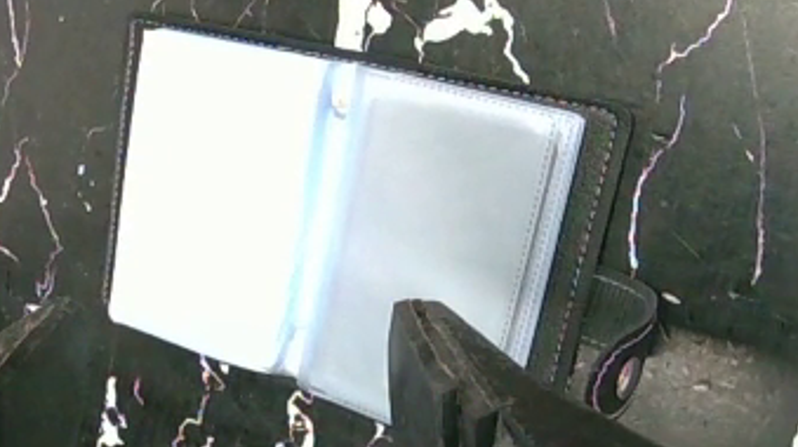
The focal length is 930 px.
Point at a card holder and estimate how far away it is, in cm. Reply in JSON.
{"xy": [344, 215], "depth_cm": 26.8}
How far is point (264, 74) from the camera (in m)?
0.270
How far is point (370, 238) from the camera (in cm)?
26.4
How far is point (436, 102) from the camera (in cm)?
25.1
